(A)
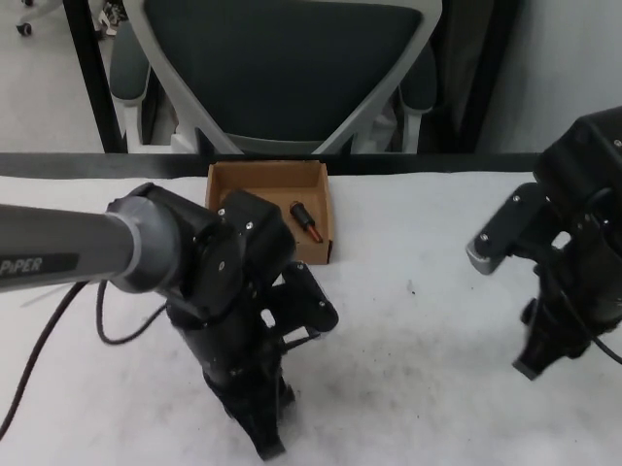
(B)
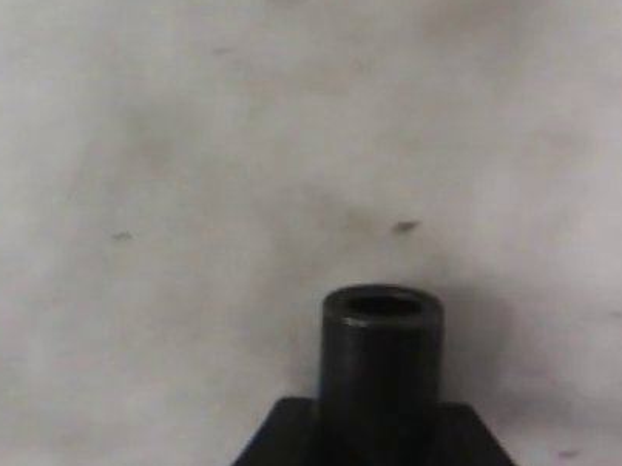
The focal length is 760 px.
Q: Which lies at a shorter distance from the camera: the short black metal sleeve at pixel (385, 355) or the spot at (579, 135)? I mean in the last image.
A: the short black metal sleeve at pixel (385, 355)
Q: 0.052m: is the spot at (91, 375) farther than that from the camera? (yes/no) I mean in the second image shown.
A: yes
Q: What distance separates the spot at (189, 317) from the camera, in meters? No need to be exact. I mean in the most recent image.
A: 0.13m
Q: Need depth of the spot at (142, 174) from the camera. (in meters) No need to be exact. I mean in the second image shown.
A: 0.12m
